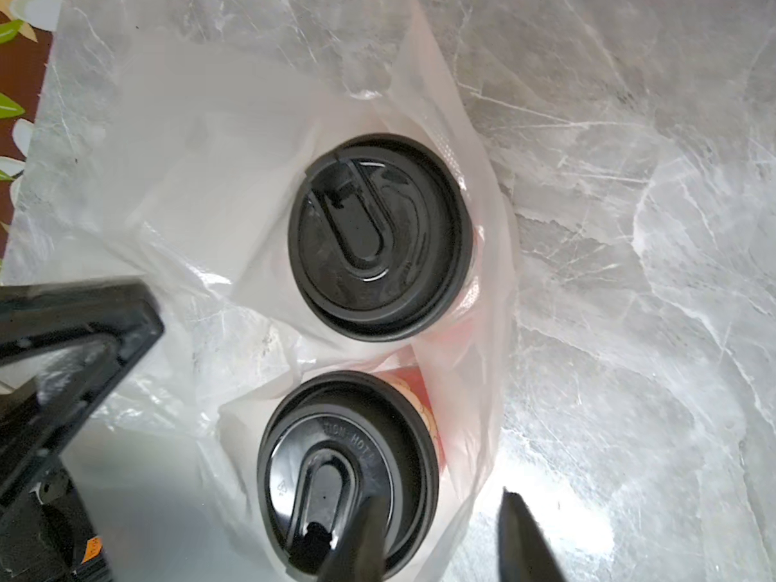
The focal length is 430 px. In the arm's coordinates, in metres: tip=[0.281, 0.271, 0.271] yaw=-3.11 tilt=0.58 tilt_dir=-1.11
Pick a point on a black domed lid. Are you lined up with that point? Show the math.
Black domed lid: at (378, 245)
Going straight down, the gripper lands at: (517, 363)
Gap right in the picture: about -0.046 m
Gap up in the picture: about 0.067 m
Picture right, in the arm's axes = (cos(yaw), sin(yaw)) = (cos(-3.11), sin(-3.11)) = (-1.000, -0.032)
Picture up, in the arm's axes = (-sin(yaw), cos(yaw)) = (0.032, -1.000)
Move = gap right * picture right + gap up * picture up = -0.046 * (-1.000, -0.032) + 0.067 * (0.032, -1.000) = (0.048, -0.066) m
Goal = tip + move = (0.281, 0.271) + (0.048, -0.066) = (0.329, 0.205) m
Distance to move = sqrt(0.048^2 + (-0.066)^2) = 0.082 m
Lined up (within 0.02 m)? 0.082 >= 0.02, so no
